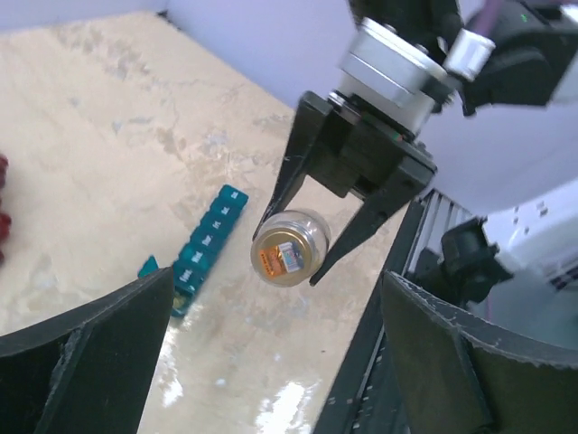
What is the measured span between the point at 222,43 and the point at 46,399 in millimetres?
855

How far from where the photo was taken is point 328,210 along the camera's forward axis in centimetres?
59.5

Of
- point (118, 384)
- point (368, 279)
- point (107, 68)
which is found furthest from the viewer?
point (107, 68)

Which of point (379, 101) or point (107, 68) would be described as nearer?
point (379, 101)

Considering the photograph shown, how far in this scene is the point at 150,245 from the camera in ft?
1.393

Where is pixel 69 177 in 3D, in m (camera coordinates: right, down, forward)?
(-0.282, -0.053, 0.437)

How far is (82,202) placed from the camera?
16.69 inches

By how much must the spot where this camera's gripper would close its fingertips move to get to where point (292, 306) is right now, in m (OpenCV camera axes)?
(0.005, 0.087, 0.303)

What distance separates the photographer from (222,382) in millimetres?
362

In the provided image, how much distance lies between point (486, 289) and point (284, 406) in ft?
0.944

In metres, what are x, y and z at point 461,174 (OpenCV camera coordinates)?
(0.342, -0.094, 0.719)

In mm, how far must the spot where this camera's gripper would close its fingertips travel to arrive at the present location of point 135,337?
58

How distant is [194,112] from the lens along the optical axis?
2.014 ft

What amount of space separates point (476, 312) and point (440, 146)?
0.329 meters

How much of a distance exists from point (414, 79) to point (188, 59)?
65.7 centimetres

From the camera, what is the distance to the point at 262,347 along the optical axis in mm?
402

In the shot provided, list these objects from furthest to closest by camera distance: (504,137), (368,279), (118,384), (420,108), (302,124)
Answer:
(504,137) → (368,279) → (302,124) → (420,108) → (118,384)

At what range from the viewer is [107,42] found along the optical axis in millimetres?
638

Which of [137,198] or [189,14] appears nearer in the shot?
[137,198]

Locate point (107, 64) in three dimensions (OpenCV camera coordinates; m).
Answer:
(-0.323, -0.268, 0.601)

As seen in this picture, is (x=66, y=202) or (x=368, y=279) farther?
(x=368, y=279)

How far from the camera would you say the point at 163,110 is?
584 mm

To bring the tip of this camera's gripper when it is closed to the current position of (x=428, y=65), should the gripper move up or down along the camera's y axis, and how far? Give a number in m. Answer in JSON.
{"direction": "up", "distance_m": 0.100}

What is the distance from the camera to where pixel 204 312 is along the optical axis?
401 mm

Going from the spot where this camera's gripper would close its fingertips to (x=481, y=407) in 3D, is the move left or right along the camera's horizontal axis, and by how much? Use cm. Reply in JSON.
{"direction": "right", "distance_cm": 4.5}

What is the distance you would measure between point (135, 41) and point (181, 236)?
1.520ft

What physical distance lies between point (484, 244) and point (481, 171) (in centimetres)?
32.5
